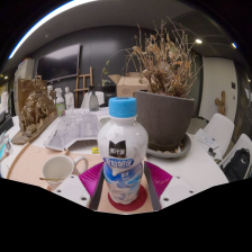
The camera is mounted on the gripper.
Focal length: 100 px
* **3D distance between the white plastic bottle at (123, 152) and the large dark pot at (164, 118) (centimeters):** 20.8
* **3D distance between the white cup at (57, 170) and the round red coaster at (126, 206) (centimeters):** 18.5
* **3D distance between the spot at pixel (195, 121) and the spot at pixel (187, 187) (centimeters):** 362.7
